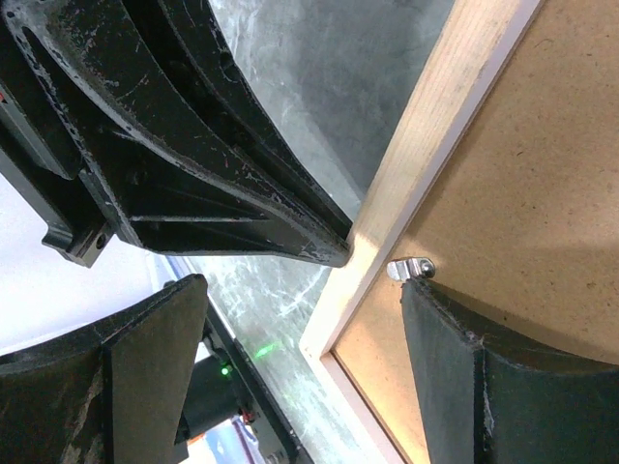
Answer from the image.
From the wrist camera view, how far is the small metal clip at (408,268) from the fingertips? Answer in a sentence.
I estimate 3.7 centimetres.
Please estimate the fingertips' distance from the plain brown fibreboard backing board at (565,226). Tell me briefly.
Looks like 8.3 centimetres.
